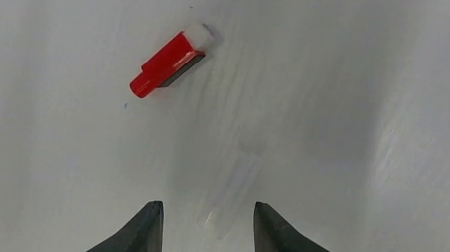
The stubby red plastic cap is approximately 0.5 inches in width.
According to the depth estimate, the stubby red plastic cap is 6.1 inches from the camera.
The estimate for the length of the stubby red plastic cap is 1.6 inches.
